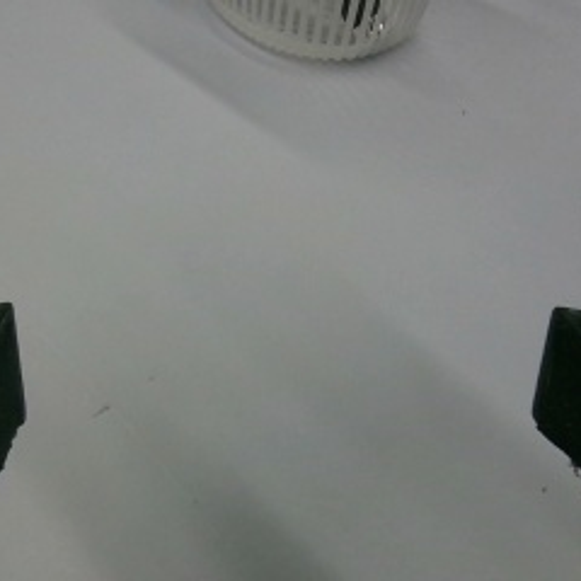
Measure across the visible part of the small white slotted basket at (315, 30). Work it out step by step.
Physical size ≈ 9.0 cm
Edges: (238, 30), (412, 30)
Size in the image = 412 − 238 = 174 px
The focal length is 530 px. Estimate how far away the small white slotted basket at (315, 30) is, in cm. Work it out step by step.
Distance = focal length × physical size / size in the image = 530 × 9.0 / 174 = 27.4 cm
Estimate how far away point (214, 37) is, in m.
0.283
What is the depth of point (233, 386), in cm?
17.7
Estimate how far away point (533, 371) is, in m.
0.181
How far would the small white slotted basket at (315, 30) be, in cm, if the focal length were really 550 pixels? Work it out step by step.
Distance = focal length × physical size / size in the image = 550 × 9.0 / 174 = 28.4 cm
